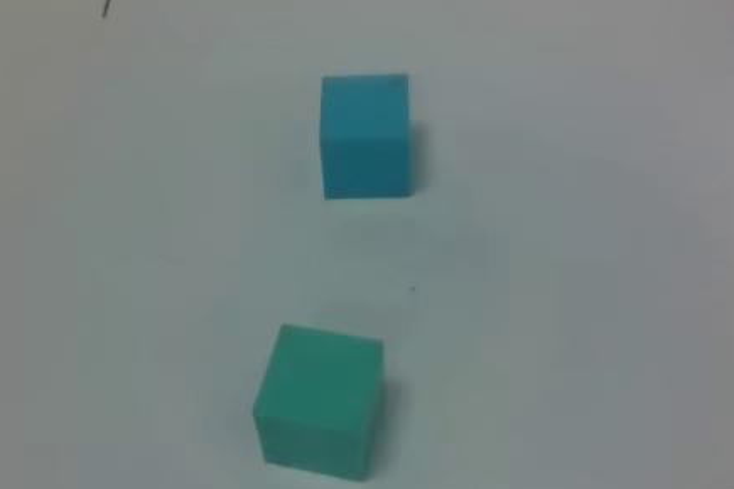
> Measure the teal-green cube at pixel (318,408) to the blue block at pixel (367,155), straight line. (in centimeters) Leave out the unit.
14.3
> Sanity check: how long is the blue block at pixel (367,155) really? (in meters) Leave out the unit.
0.055
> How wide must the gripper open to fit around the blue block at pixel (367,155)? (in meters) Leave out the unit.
0.039
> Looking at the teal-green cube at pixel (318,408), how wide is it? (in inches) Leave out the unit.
1.7
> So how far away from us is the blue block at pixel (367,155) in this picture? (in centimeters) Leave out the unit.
45.9
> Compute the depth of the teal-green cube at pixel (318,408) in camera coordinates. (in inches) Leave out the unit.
14.3
